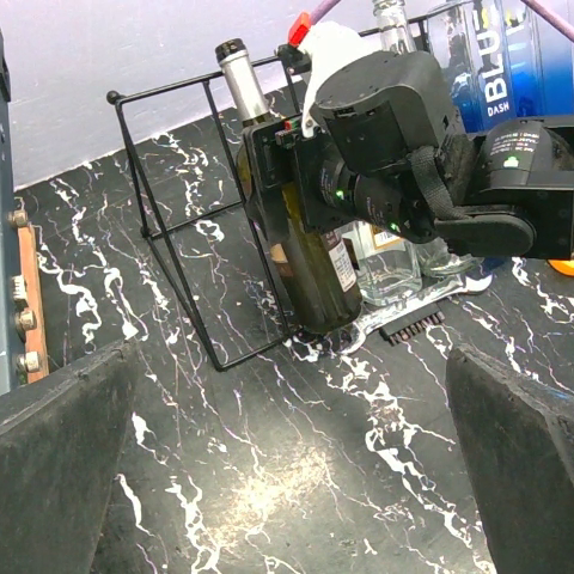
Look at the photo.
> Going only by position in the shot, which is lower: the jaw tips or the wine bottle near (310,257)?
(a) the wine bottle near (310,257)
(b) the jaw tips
b
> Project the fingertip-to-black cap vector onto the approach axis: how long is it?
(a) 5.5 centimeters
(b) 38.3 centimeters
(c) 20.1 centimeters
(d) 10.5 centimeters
b
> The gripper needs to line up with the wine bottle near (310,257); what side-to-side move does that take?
right 1.3 centimeters
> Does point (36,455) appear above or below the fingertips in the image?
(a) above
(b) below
b
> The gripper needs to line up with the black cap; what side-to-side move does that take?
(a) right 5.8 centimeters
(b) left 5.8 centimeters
b
